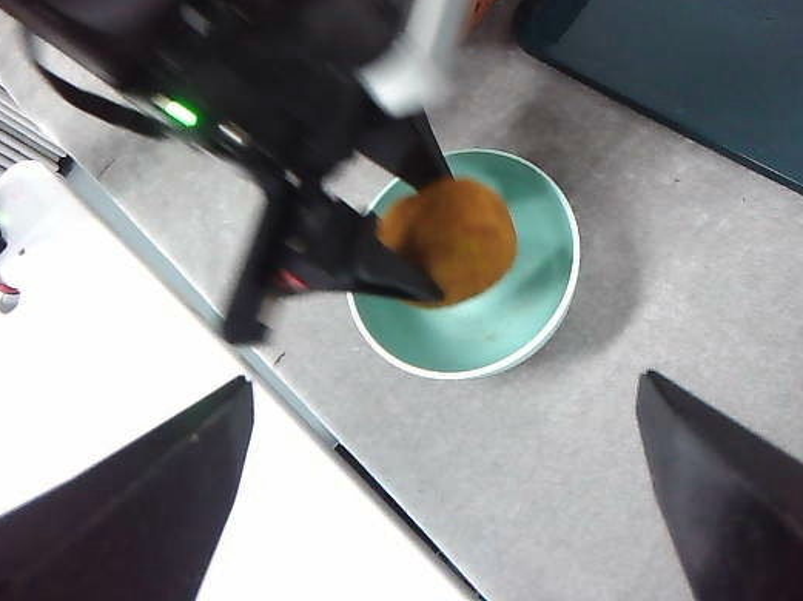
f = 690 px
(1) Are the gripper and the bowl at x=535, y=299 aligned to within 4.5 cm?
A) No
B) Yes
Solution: A
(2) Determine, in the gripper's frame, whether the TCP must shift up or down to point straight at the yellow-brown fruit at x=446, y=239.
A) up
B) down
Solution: B
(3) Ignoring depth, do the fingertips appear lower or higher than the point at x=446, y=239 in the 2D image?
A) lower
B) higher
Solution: A
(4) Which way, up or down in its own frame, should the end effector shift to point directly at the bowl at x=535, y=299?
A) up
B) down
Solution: B
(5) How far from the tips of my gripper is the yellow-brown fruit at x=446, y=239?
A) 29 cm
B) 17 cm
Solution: B
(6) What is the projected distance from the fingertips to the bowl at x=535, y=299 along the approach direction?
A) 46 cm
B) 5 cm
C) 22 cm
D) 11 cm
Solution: C
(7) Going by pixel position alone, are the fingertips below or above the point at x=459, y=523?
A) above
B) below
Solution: A
